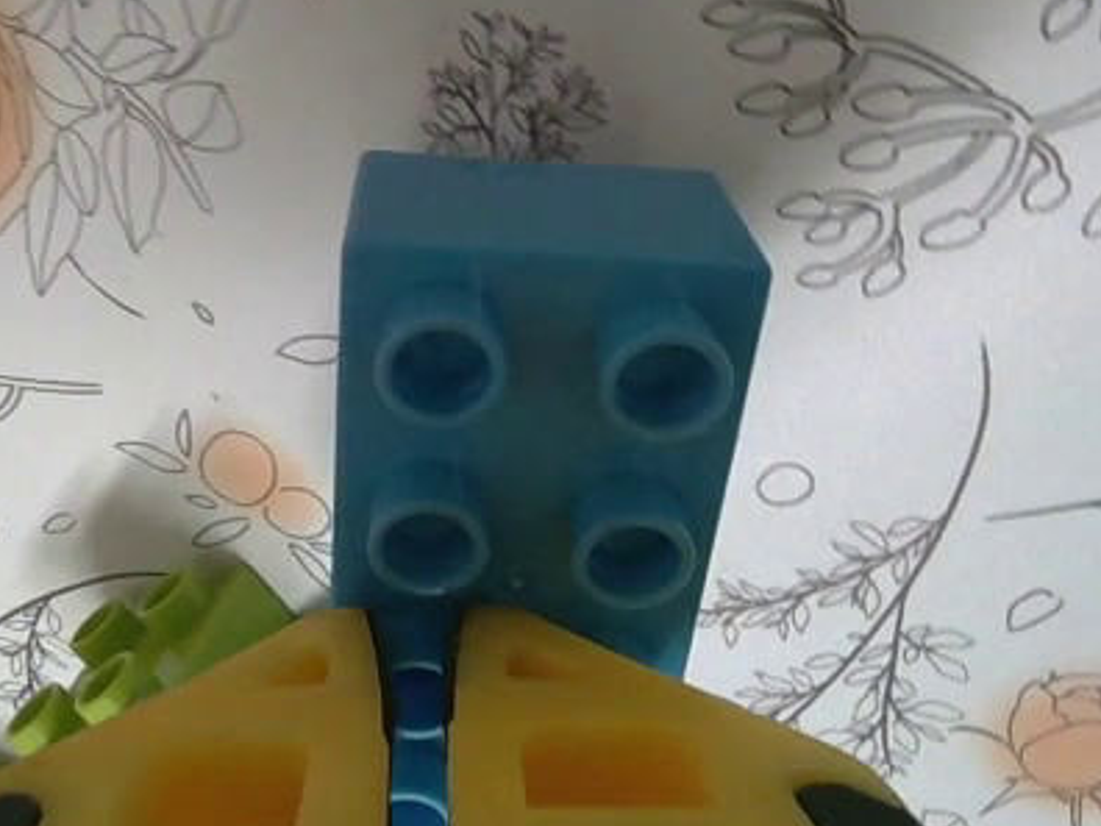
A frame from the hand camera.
Input: Width of the blue brick located at (549, 321) please.
Output: 0.031 m.
Input: What distance is the blue brick located at (549, 321) from the camera at?
Output: 0.081 m.
